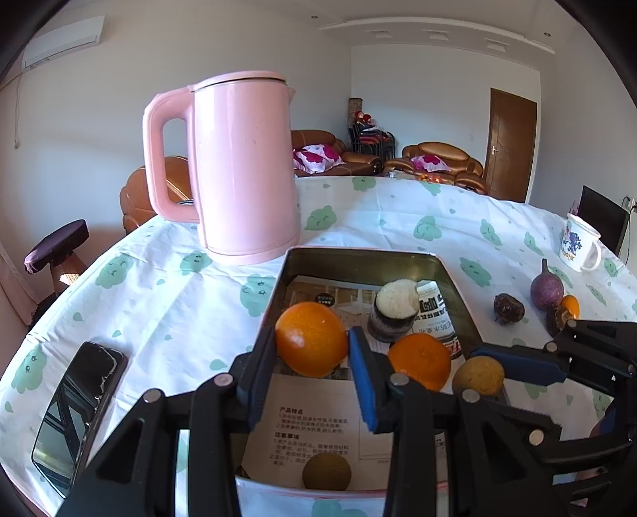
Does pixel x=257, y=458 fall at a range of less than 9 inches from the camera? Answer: yes
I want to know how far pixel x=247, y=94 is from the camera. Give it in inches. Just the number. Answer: 7.7
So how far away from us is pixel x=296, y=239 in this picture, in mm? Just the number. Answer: 330
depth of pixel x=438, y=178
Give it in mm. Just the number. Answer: 1889
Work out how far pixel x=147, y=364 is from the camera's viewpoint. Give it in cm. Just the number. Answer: 15.9
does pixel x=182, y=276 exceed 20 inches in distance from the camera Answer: no
